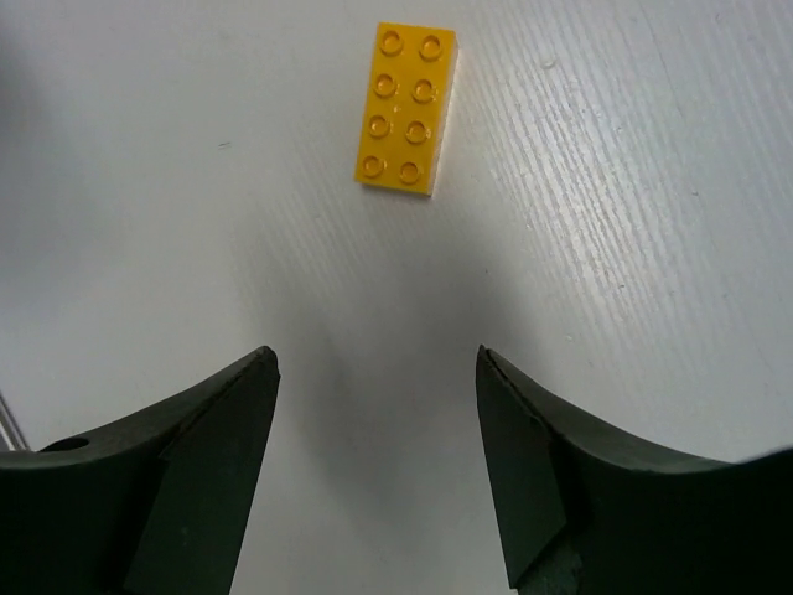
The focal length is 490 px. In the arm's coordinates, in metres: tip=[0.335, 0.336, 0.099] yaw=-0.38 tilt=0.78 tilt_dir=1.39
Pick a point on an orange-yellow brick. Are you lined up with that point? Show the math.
Orange-yellow brick: at (407, 109)
Going straight down, the gripper lands at: (415, 318)
Error right in the image ≈ -0.001 m
Error up in the image ≈ 0.088 m
Image right, in the arm's axes = (cos(yaw), sin(yaw)) = (cos(-0.38), sin(-0.38)) = (0.929, -0.371)
Image up, in the arm's axes = (-sin(yaw), cos(yaw)) = (0.371, 0.929)
Move = error right × image right + error up × image up = -0.001 × (0.929, -0.371) + 0.088 × (0.371, 0.929) = (0.032, 0.082) m
Goal = tip + move = (0.335, 0.336) + (0.032, 0.082) = (0.367, 0.418) m
Distance to move = √(0.032² + 0.082²) = 0.088 m
Lined up (within 0.02 m)? 0.088 ≥ 0.02, so no
